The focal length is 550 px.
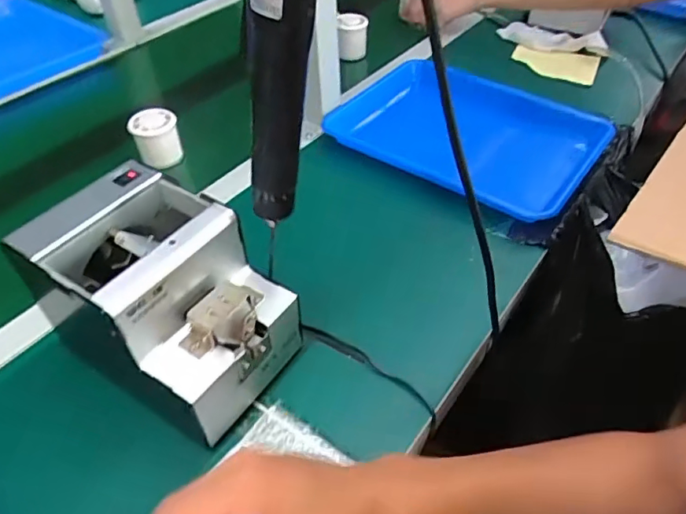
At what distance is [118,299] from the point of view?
1.255 feet

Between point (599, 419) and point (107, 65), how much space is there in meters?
1.057

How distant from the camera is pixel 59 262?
42.4 centimetres

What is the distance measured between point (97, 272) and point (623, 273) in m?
0.621

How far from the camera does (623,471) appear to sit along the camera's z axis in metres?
0.370

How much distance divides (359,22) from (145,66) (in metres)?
0.417

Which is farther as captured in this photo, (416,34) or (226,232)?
(416,34)

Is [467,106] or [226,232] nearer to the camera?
[226,232]

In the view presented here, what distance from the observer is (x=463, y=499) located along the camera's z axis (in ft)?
1.154

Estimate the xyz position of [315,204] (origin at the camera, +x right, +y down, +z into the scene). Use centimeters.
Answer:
(-3.4, -6.6, 68.6)

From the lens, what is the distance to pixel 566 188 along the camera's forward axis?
0.646m

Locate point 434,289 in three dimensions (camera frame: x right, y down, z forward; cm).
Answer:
(12.4, 4.4, 73.4)

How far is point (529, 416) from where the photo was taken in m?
0.821

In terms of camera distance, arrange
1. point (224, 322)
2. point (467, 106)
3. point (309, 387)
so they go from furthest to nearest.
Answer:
1. point (467, 106)
2. point (309, 387)
3. point (224, 322)

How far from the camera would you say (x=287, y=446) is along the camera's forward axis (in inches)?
17.79

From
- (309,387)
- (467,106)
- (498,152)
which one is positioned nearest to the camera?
(309,387)

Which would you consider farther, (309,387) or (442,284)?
(442,284)

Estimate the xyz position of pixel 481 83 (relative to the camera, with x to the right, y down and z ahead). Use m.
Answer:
(0.216, -0.270, 0.840)

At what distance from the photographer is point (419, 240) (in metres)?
0.709

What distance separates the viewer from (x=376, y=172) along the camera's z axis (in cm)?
72.9

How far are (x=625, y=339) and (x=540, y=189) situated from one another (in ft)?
1.223

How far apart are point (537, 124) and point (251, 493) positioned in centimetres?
79.3

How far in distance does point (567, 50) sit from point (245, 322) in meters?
0.839
